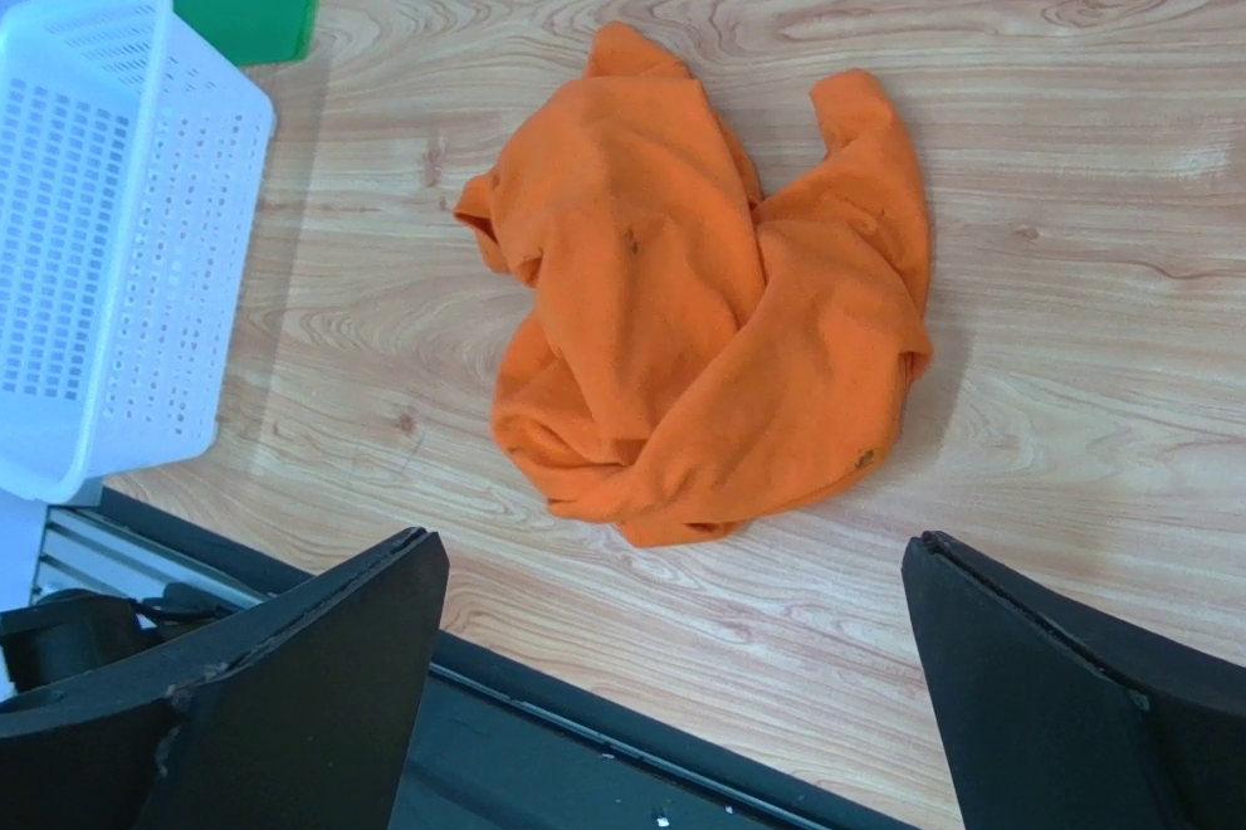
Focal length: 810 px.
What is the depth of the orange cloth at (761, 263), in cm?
35.5
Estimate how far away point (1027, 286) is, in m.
0.345
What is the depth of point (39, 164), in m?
0.654
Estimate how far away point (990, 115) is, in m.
0.358
